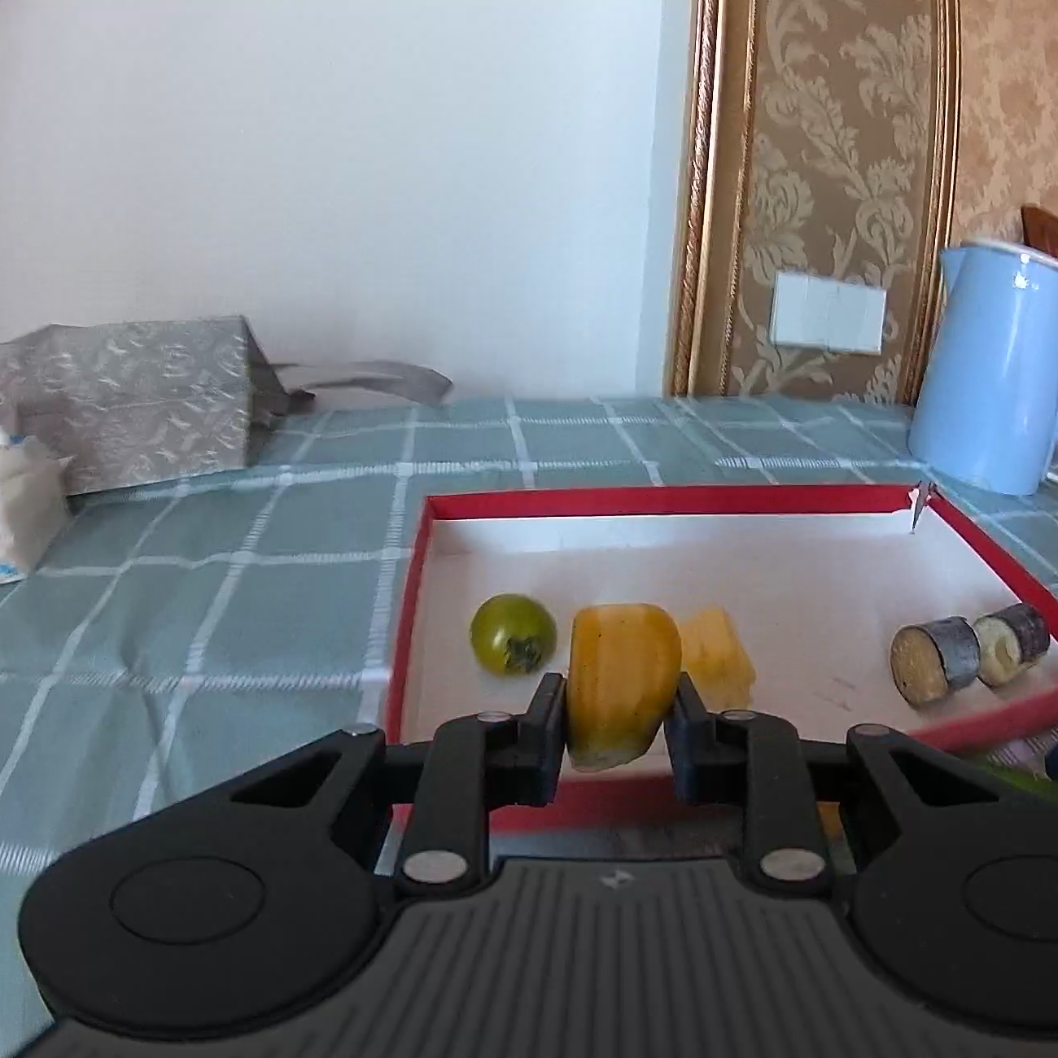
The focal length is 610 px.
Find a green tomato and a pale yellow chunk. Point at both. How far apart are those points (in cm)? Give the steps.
Green tomato: pixel (513, 645), depth ~ 22.6 cm
Pale yellow chunk: pixel (720, 668), depth ~ 21.8 cm
Difference across the image ~ 7.8 cm
Depth difference = 22.6 - 21.8 = 0.8 cm
Distance = sqrt(difference across the image**2 + depth difference**2) = sqrt(7.8**2 + 0.8**2) = 7.8 cm
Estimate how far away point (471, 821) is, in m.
0.07
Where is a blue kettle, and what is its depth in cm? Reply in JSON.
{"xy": [1013, 375], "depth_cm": 45.4}
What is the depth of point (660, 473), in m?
0.45
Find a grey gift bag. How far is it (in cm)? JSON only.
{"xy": [118, 400], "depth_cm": 33.5}
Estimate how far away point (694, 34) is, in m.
0.49
